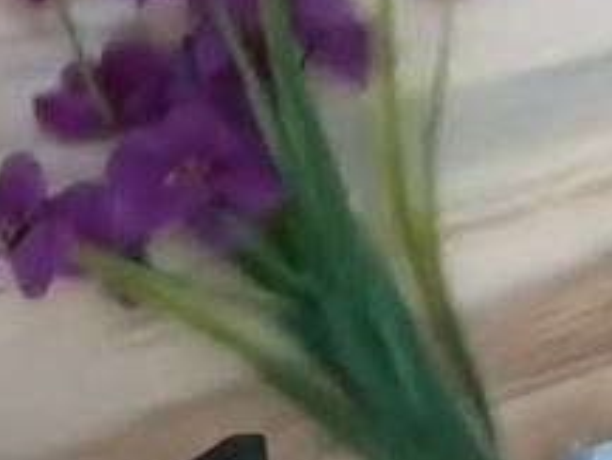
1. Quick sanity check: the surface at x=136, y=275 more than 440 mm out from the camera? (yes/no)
No.
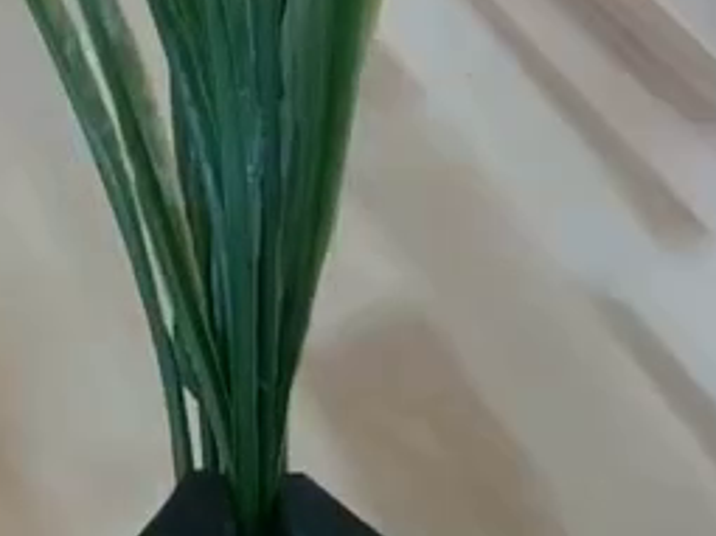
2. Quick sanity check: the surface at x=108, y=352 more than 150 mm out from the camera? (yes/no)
Yes.
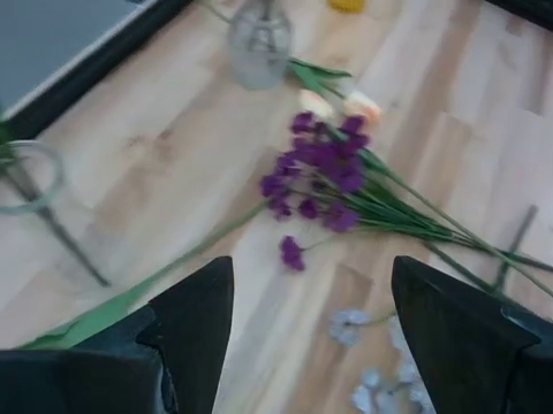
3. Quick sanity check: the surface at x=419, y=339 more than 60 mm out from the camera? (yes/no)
Yes.
